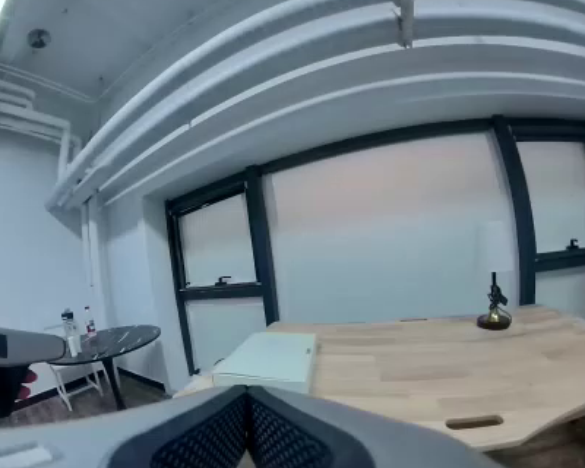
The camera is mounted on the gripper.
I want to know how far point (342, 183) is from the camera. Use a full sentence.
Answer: The depth of point (342, 183) is 1.42 m.
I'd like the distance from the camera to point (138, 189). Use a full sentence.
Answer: Seen from the camera, point (138, 189) lies at a depth of 1.59 m.
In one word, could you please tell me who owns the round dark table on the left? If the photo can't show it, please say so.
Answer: Unknown.
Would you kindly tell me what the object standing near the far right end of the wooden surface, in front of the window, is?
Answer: It is a table lamp with a pale shade and a dark base.
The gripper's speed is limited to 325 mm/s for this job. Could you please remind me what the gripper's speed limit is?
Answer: The gripper's speed limit is 325 mm/s.
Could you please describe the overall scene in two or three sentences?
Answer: This is a wide-angle view of a room with white walls, large dark-framed windows and thick pale pipes running overhead. A light wooden surface with a pale flat box-like item on it fills much of the lower right. On the left, a round dark table holds a few bottles.
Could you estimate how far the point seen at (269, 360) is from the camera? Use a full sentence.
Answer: The z-distance from the camera to the point seen at (269, 360) is 0.52 m.
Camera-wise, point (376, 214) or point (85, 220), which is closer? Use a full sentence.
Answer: Comparing how far point (376, 214) and point (85, 220) are from the camera, the nearer is point (376, 214).
